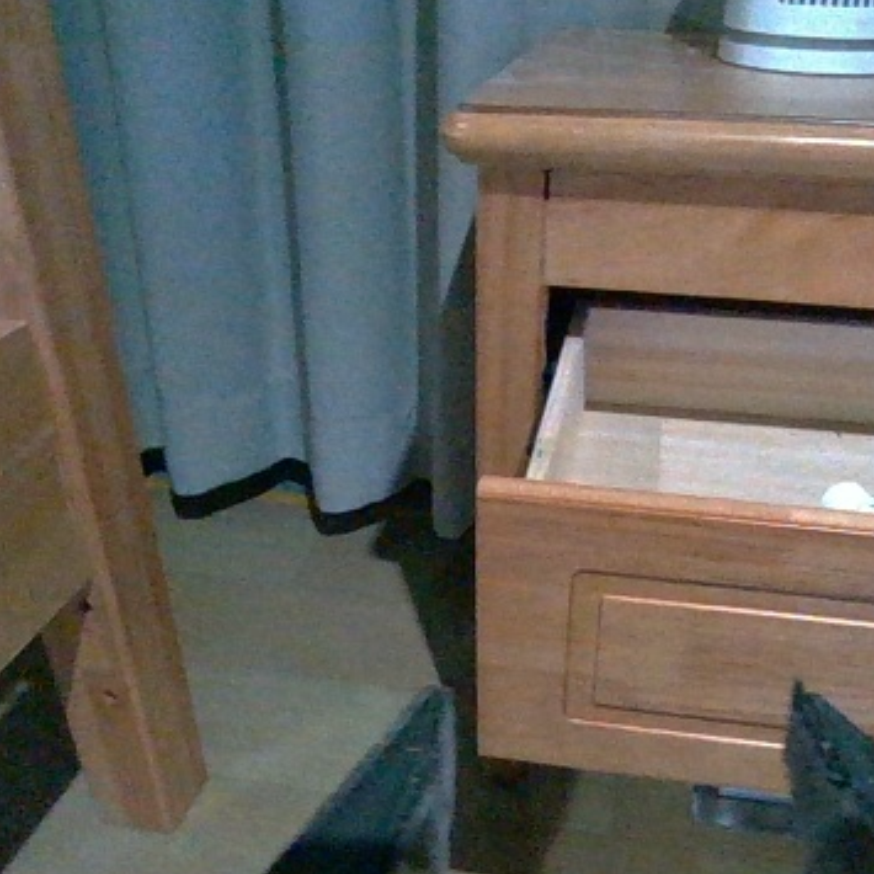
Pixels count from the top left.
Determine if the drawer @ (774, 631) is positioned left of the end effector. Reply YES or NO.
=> NO
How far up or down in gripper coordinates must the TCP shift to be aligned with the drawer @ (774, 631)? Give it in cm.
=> Down by 15.7 cm.
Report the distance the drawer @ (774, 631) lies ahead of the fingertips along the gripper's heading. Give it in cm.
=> Approx. 23.0 cm.
